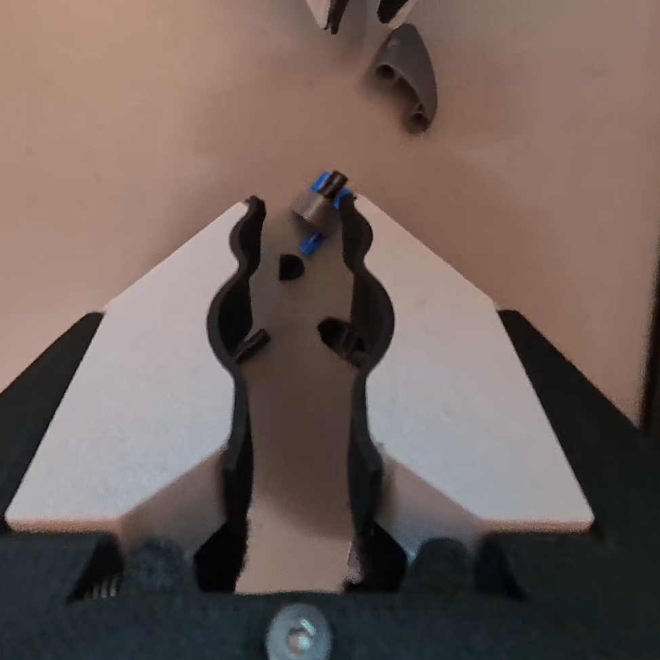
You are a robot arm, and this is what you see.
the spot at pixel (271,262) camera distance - 172 millimetres.
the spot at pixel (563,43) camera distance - 169 millimetres.
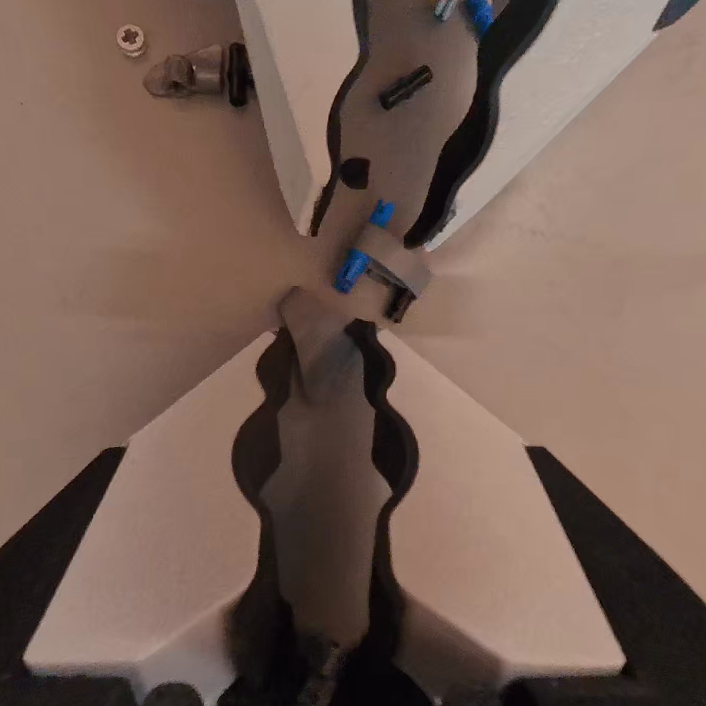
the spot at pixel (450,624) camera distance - 66 millimetres.
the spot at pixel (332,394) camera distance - 158 millimetres.
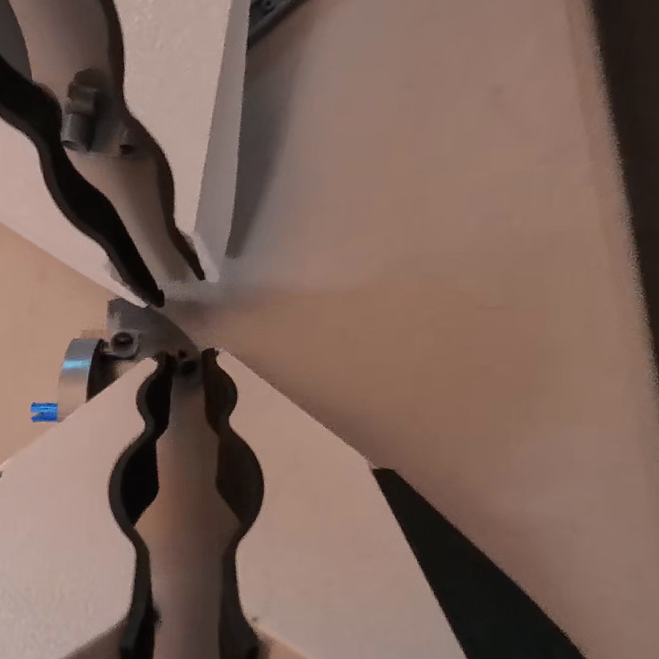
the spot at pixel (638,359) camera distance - 157 millimetres.
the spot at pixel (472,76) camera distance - 165 millimetres.
